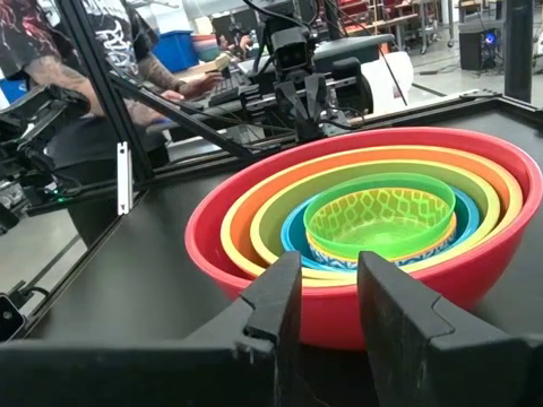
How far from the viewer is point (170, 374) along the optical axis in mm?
35

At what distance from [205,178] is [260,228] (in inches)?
17.05

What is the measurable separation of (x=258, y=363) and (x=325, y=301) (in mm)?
152

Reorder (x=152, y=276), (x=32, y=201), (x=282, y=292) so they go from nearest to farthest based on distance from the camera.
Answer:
(x=282, y=292)
(x=152, y=276)
(x=32, y=201)

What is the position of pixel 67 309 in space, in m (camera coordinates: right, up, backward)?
(-0.231, -0.120, -0.422)

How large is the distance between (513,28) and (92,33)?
33.67 inches

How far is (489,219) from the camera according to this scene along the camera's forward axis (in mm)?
239

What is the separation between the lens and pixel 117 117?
2.203ft

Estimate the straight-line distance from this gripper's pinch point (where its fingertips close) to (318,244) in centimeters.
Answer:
18.2

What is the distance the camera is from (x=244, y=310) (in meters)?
0.07

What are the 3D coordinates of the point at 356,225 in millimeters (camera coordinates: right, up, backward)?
(80, -21, -340)

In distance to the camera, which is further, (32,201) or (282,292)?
(32,201)

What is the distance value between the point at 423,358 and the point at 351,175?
328 mm

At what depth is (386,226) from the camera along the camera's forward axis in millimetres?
331

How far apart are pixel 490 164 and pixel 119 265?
43.9 cm

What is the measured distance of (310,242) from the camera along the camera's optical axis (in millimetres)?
293

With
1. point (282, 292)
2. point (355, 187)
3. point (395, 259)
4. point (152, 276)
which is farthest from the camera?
point (152, 276)

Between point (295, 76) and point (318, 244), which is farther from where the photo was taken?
point (295, 76)

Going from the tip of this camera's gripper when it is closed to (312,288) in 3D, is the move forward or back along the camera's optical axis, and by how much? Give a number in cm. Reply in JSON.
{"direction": "forward", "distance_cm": 8.9}

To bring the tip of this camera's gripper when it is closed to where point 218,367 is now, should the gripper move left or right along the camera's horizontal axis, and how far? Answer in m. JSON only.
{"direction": "left", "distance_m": 0.020}

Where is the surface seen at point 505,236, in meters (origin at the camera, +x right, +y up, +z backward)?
(0.121, -0.017, -0.183)

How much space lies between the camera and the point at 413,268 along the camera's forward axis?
0.19 metres

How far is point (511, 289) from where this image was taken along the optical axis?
0.953 ft

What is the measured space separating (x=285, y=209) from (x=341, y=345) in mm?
152

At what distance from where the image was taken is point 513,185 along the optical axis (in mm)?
248

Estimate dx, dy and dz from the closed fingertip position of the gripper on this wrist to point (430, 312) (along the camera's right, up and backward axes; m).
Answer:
(0.014, -0.001, 0.043)

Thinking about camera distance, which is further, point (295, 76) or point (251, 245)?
point (295, 76)
